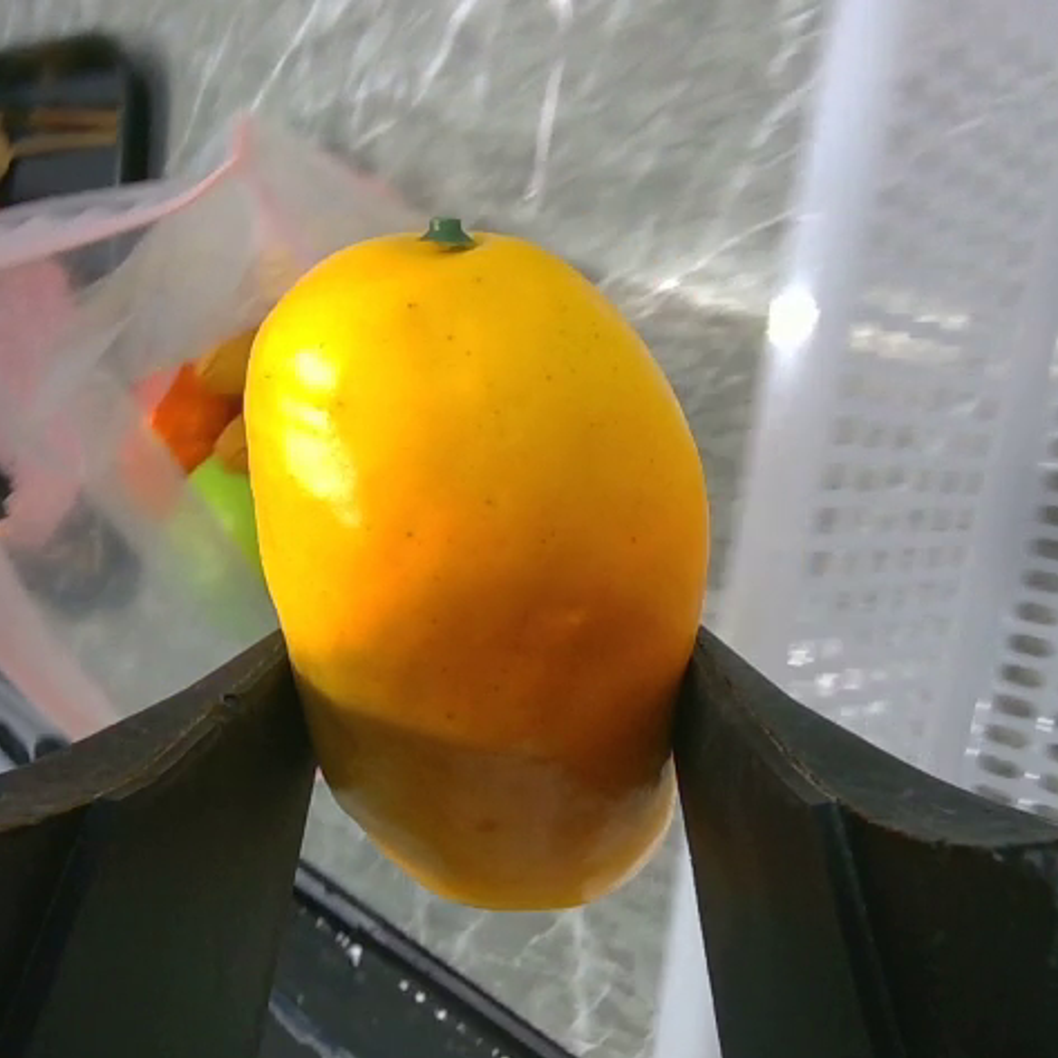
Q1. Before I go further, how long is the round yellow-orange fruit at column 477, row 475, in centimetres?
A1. 9.4 cm

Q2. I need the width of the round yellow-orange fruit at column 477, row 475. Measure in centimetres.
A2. 5.6 cm

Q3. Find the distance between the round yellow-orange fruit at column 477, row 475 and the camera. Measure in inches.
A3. 3.8 in

